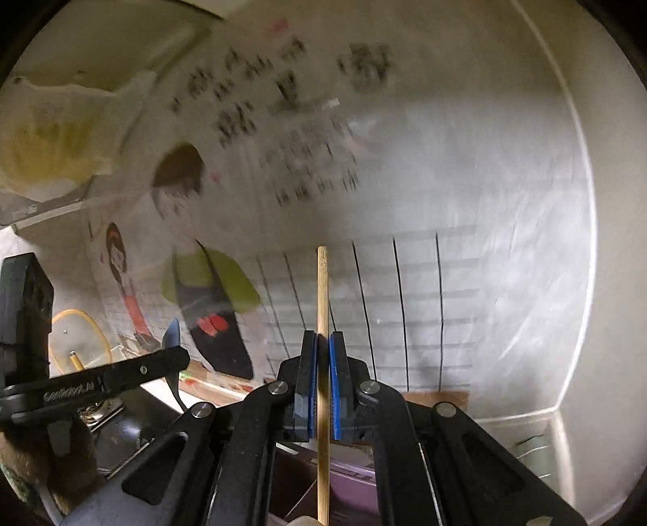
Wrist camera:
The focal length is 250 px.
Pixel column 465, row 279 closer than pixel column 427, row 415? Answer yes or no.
no

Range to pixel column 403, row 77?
~16.7 centimeters

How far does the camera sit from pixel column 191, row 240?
~34.5 centimeters

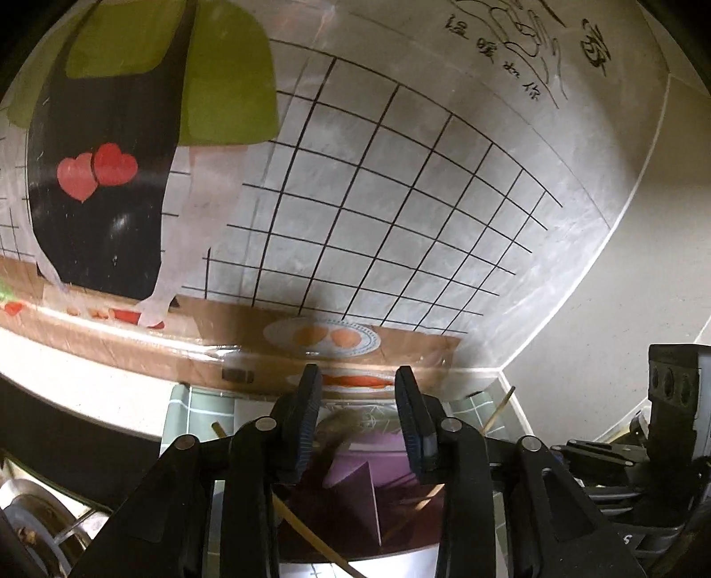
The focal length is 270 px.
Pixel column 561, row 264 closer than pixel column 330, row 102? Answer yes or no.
no

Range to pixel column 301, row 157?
~14.5 centimeters

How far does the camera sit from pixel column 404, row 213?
~18.6 centimeters

